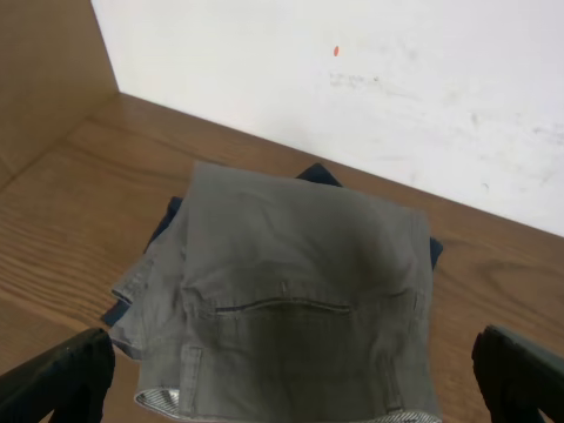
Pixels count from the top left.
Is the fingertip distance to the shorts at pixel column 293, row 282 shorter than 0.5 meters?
Yes
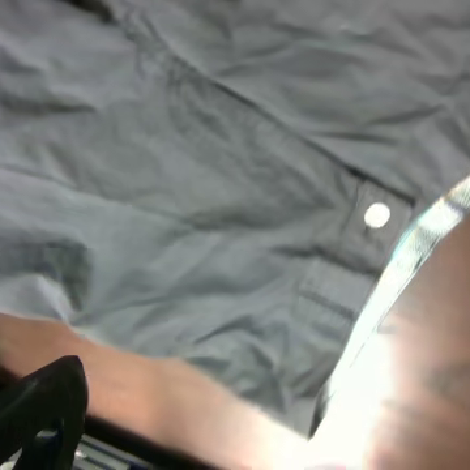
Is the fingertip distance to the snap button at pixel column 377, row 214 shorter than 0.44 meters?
Yes
